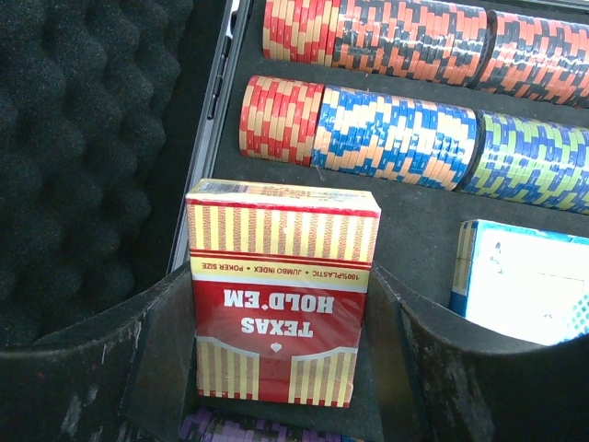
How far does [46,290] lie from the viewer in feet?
0.412

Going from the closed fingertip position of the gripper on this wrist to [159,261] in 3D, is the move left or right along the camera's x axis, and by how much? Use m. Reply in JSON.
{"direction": "left", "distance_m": 0.055}

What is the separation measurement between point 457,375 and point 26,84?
0.140 metres

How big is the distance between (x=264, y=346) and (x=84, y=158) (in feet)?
0.320

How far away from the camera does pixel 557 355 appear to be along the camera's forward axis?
4.2 centimetres

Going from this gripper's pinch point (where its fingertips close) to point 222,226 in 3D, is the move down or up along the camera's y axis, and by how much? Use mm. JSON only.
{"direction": "up", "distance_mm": 19}

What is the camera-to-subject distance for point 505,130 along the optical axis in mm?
154

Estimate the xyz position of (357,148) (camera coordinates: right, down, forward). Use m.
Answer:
(0.027, -0.033, 0.159)

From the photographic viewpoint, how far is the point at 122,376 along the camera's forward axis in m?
0.079

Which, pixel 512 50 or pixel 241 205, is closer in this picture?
pixel 241 205

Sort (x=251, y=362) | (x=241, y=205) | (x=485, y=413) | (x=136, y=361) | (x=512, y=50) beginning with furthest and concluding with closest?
(x=512, y=50) → (x=251, y=362) → (x=241, y=205) → (x=136, y=361) → (x=485, y=413)

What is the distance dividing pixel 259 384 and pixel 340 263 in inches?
2.38

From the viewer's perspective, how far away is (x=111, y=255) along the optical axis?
149 millimetres

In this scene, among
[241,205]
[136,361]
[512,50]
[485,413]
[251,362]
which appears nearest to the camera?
[485,413]

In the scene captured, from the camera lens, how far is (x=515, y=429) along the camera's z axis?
51 millimetres

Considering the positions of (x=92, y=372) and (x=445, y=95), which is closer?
(x=92, y=372)

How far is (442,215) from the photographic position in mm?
167

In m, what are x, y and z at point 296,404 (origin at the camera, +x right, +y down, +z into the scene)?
(0.000, 0.080, 0.159)

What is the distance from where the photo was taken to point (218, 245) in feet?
0.402

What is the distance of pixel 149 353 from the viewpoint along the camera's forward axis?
0.092m

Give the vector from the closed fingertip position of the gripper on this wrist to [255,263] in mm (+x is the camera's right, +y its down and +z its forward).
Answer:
(-8, -6, -24)

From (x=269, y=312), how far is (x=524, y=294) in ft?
0.347

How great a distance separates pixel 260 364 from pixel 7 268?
0.299 ft

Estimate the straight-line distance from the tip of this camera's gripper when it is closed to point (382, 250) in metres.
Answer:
0.049

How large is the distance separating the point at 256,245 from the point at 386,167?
0.075 meters

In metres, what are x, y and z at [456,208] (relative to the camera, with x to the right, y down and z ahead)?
(0.074, -0.007, 0.167)

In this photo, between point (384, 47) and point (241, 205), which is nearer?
point (241, 205)
